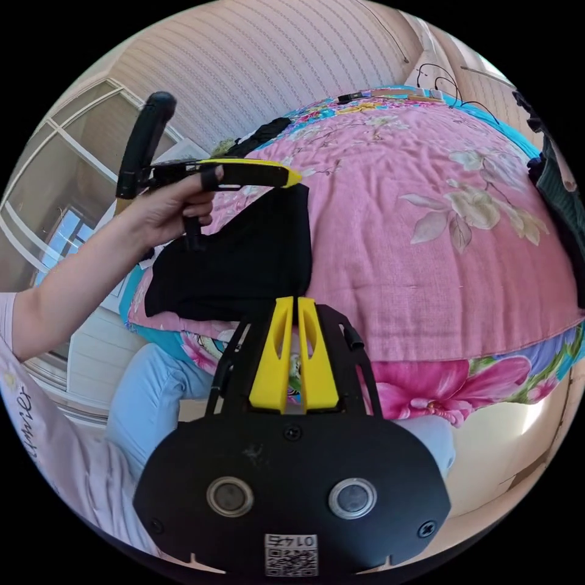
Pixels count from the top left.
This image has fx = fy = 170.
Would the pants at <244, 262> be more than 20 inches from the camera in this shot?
No.
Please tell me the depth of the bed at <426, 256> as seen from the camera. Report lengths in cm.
It's about 13.9 centimetres away.
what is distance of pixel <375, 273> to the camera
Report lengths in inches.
The depth is 6.4 inches.
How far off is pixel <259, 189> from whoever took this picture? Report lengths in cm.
Depth: 39.1 centimetres.
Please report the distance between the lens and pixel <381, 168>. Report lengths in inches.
It's about 8.4 inches away.
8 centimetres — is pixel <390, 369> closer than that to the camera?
No.
